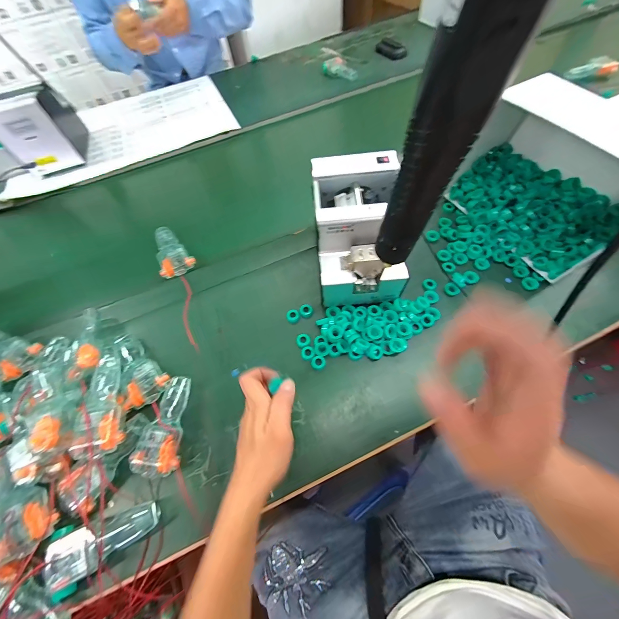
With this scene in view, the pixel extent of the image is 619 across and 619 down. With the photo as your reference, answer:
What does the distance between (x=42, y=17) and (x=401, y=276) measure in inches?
69.77

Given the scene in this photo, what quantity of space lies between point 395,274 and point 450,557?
40.9 cm

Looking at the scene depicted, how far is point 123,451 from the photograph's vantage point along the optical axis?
37.4 cm

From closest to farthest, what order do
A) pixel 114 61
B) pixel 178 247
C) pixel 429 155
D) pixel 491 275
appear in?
pixel 429 155 < pixel 491 275 < pixel 178 247 < pixel 114 61

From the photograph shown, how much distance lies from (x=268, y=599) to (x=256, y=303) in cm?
46.5

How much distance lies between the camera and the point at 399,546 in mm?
428

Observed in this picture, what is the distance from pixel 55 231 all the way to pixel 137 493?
2.750 ft

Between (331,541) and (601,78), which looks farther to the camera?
(601,78)

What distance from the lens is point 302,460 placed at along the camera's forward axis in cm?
36.8

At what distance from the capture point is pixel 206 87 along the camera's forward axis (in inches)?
34.85

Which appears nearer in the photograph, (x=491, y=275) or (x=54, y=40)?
(x=491, y=275)

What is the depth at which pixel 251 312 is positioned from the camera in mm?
479

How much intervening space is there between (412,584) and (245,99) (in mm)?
1361

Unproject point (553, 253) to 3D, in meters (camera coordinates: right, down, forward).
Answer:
(0.393, -0.090, 0.448)

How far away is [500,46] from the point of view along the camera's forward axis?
4.60 inches

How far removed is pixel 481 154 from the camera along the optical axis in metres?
0.507

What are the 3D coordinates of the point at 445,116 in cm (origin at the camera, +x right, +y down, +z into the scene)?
(7.2, -10.1, 14.7)

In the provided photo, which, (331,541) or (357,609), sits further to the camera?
(331,541)

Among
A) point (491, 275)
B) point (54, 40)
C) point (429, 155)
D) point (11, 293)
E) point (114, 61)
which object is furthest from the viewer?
point (54, 40)

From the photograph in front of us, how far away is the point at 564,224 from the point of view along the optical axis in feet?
1.467

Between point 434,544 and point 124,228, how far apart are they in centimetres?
116.3

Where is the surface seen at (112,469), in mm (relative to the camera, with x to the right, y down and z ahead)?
(-255, 207, 360)

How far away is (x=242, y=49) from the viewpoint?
58.73 inches
